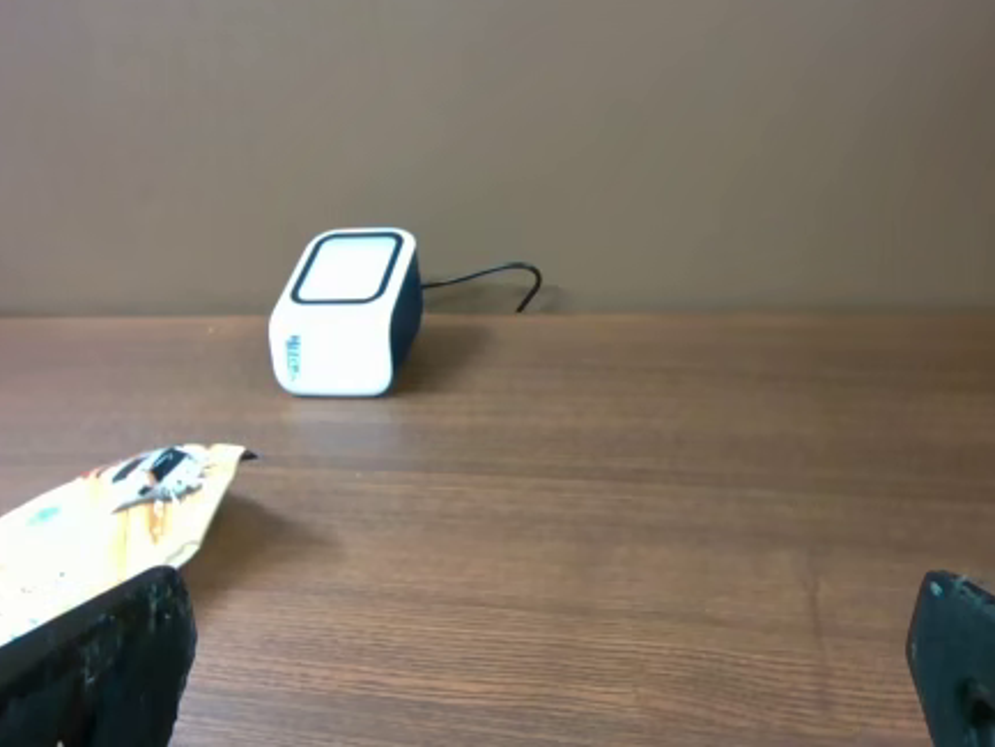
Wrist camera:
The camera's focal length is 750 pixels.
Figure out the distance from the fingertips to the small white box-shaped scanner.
about 44.4 cm

